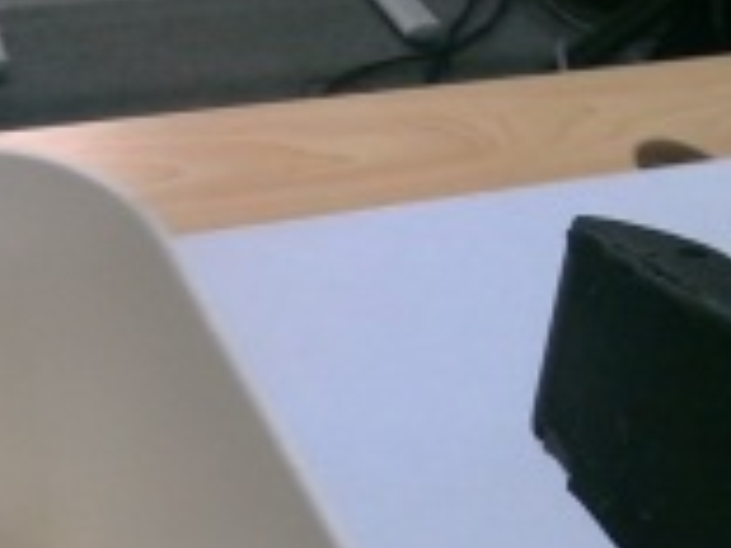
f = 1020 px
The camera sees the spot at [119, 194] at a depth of 182 mm.
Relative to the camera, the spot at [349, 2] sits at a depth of 2041 mm.
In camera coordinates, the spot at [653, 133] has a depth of 594 mm.
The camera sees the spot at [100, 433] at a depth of 215 mm.
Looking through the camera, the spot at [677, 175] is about 529 mm away.
